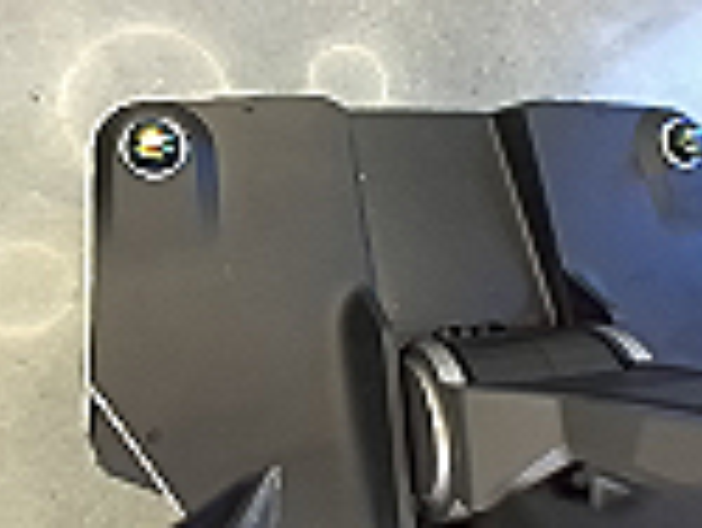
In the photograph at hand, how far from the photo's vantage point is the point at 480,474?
1.039 ft

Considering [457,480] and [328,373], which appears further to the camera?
[328,373]

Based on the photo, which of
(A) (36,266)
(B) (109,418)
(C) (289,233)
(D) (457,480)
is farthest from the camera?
(A) (36,266)

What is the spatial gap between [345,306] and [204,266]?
120 millimetres

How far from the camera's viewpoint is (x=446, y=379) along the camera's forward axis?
1.137 ft

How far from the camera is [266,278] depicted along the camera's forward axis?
1.393 feet

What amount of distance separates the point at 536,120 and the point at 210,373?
406 mm

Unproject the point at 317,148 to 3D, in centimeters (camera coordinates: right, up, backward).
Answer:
(-3.1, 10.5, -46.6)

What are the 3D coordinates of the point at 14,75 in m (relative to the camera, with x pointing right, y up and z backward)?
(-0.463, 0.259, -0.698)

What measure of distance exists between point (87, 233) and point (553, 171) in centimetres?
43.7

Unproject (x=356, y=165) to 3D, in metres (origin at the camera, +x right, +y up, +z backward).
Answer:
(0.006, 0.099, -0.513)

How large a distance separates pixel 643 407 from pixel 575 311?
26.8cm

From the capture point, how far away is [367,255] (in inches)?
17.62

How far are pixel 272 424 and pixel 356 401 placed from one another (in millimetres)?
67

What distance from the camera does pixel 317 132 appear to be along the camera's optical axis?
0.47 metres

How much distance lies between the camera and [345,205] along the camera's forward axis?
45.5 centimetres

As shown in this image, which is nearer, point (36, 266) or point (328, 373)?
point (328, 373)

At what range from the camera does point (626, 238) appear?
519 millimetres

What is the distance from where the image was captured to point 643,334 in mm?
495

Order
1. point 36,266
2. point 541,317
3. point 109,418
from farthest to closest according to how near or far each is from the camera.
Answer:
point 36,266 > point 541,317 > point 109,418

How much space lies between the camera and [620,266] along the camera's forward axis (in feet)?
1.67

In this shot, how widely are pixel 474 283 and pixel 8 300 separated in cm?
60.9

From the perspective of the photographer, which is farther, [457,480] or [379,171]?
[379,171]
